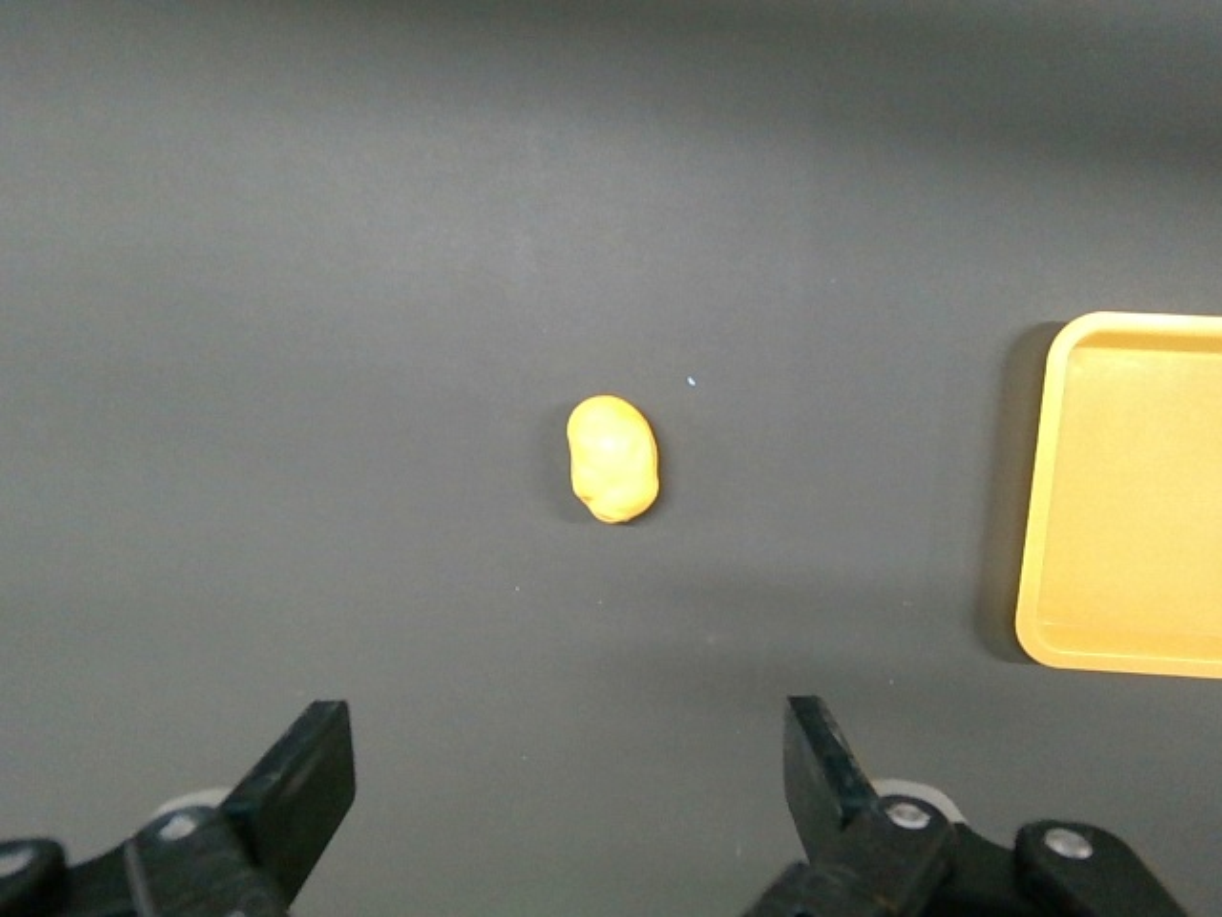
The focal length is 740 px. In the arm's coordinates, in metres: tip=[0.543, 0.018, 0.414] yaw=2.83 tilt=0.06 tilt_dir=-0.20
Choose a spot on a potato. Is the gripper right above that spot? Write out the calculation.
Potato: pixel (611, 461)
Spot straight below the gripper: (636, 502)
Error right in the image ~ -0.017 m
Error up in the image ~ 0.031 m
Image right, in the arm's axes = (cos(yaw), sin(yaw)) = (cos(2.83), sin(2.83)) = (-0.952, 0.307)
Image up, in the arm's axes = (-sin(yaw), cos(yaw)) = (-0.307, -0.952)
Move = error right * image right + error up * image up = -0.017 * (-0.952, 0.307) + 0.031 * (-0.307, -0.952) = (0.007, -0.035) m
Goal = tip + move = (0.543, 0.018) + (0.007, -0.035) = (0.550, -0.017) m
Length of the move = sqrt(0.007**2 + (-0.035)**2) = 0.036 m
Lined up (within 0.02 m)? 0.036 >= 0.02, so no
